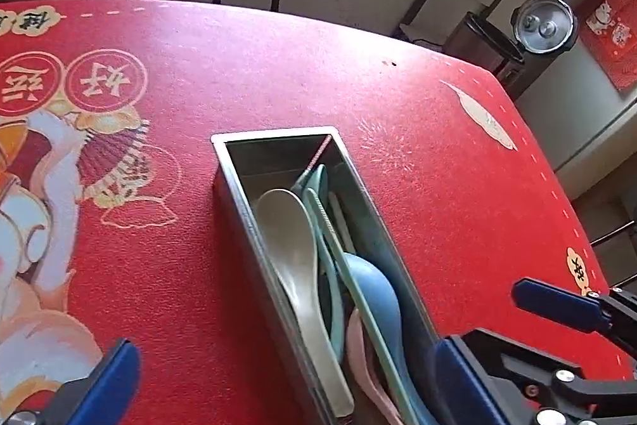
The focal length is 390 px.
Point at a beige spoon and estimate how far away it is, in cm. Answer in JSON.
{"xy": [289, 240], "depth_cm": 25.2}
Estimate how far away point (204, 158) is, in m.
0.281
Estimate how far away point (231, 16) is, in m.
0.387
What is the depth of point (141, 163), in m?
0.260
